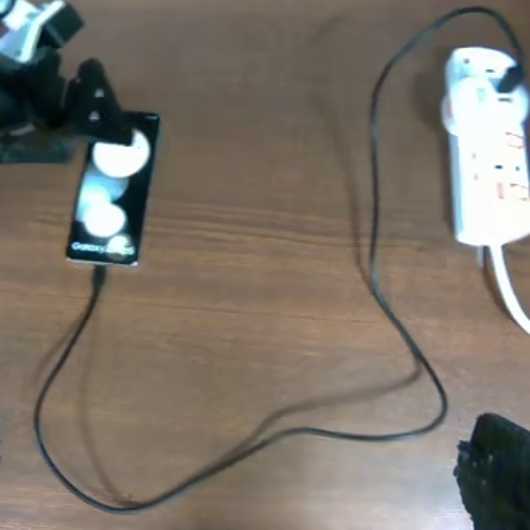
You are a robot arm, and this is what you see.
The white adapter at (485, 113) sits 18 inches from the camera.
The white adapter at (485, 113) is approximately 3 inches in width.
